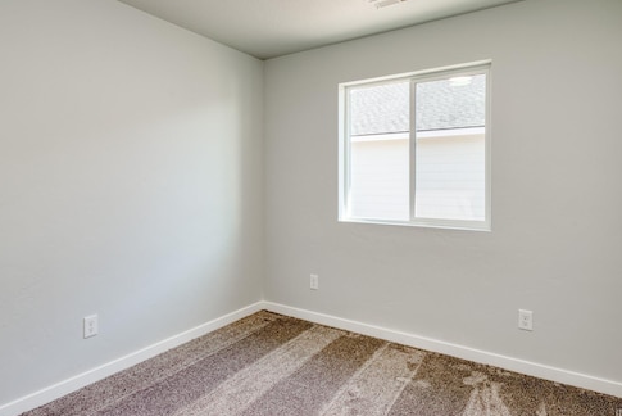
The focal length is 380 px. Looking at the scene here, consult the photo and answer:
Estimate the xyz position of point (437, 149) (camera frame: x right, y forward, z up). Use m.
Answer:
(0.98, 2.95, 0.46)

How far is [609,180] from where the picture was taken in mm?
2325

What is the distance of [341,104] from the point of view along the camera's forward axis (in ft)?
11.0

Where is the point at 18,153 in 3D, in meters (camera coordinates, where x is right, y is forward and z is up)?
(-1.62, 2.04, 0.30)

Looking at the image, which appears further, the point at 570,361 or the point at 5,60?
the point at 570,361

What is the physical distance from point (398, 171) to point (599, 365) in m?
1.78

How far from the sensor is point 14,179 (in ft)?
6.69

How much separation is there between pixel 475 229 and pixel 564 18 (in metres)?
1.47

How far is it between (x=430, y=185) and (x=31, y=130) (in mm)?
2697

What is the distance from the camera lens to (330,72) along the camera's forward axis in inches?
131

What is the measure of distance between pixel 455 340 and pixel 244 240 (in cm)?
198

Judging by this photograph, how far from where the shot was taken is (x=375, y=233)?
320 cm

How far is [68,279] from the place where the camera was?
2.31 meters

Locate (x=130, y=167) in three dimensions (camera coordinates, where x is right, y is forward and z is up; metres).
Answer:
(-1.27, 2.61, 0.29)

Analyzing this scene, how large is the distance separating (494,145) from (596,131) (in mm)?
564

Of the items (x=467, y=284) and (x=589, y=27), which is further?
(x=467, y=284)

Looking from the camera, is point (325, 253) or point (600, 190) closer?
point (600, 190)

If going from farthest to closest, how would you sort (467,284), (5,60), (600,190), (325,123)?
1. (325,123)
2. (467,284)
3. (600,190)
4. (5,60)

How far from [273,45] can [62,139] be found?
6.25ft

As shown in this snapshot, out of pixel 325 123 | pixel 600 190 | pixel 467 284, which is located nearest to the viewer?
pixel 600 190

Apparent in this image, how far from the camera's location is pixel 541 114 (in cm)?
248

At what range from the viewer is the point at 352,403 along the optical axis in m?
2.29

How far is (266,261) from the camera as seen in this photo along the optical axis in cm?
387
